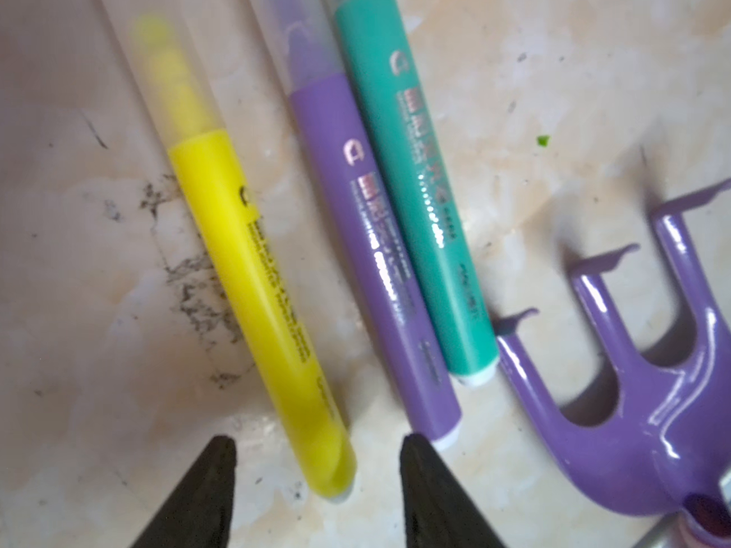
forward reach from fingertips to the purple pen located at (345, 140)	29 mm
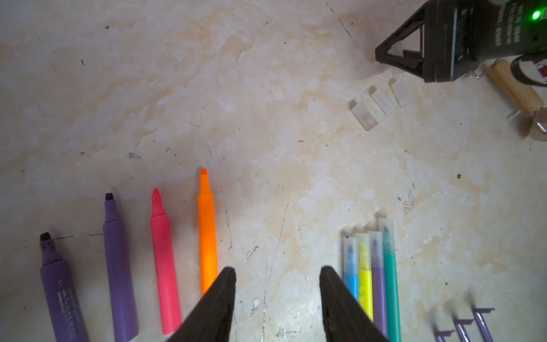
forward reach from fingertips to the purple pen located at (120, 283)	43 mm
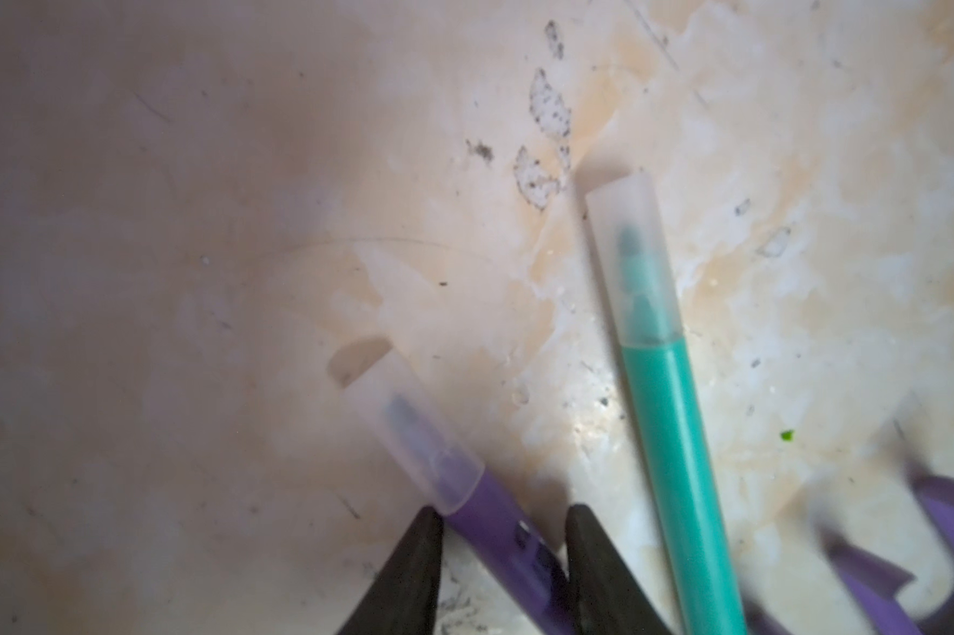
forward reach from fingertips to the slim purple marker pen located at (383, 390)	12 mm
